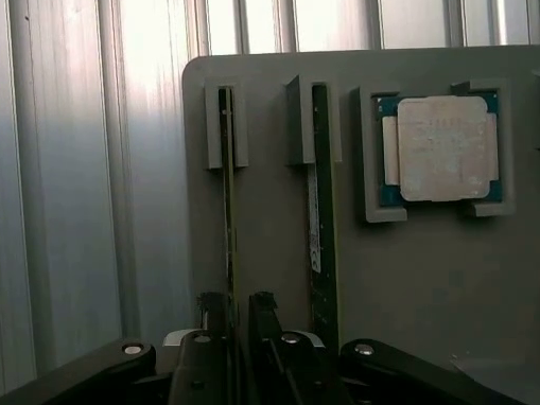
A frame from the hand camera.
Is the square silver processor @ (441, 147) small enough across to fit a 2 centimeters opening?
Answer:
No
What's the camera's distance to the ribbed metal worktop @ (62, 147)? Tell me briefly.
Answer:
Roughly 18.7 centimeters from the viewpoint.
